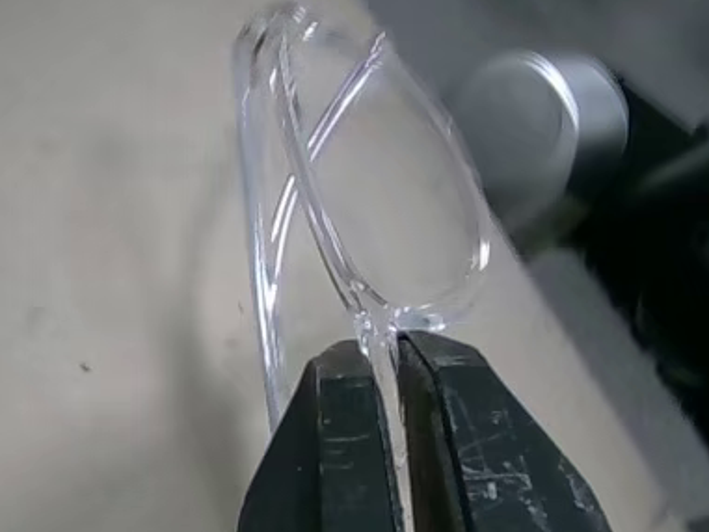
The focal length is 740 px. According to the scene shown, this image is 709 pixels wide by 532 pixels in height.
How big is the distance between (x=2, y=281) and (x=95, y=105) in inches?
1.86

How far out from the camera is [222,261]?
0.505ft

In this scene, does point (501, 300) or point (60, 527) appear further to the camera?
point (501, 300)

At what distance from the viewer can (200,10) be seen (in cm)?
18.3

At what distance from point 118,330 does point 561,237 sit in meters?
0.265

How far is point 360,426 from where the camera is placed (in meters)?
0.075

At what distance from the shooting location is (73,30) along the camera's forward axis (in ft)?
0.561

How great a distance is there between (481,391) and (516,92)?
11.22 inches

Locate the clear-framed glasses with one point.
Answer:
(365, 186)

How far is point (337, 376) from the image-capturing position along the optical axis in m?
0.084

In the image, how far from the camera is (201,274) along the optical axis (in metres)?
0.151

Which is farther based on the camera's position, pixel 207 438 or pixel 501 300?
pixel 501 300

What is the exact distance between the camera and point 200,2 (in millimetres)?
185

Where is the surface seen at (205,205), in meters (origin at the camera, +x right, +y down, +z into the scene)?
(-0.033, -0.013, 0.159)

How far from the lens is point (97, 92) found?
16.5 cm

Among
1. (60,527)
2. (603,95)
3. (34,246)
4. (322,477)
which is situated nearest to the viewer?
(322,477)

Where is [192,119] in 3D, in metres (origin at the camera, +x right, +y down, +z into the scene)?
(-0.037, -0.034, 0.168)

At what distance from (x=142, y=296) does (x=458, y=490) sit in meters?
0.095
